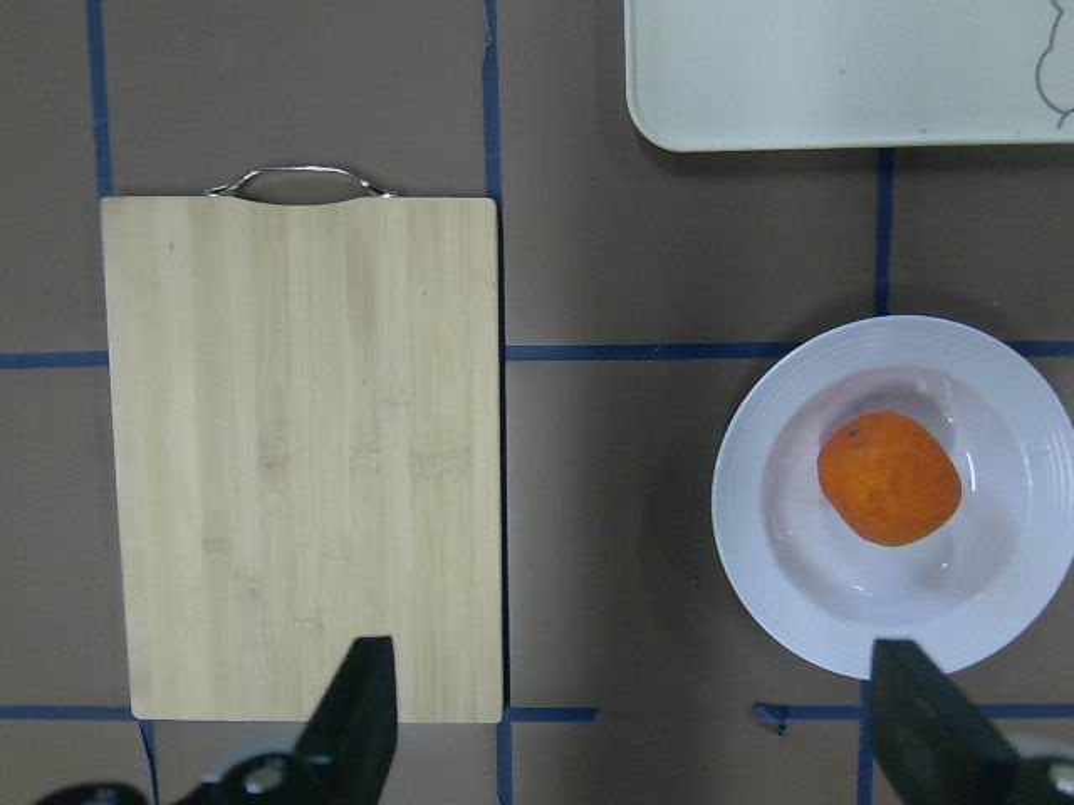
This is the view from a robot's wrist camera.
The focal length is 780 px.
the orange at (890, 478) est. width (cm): 6.6
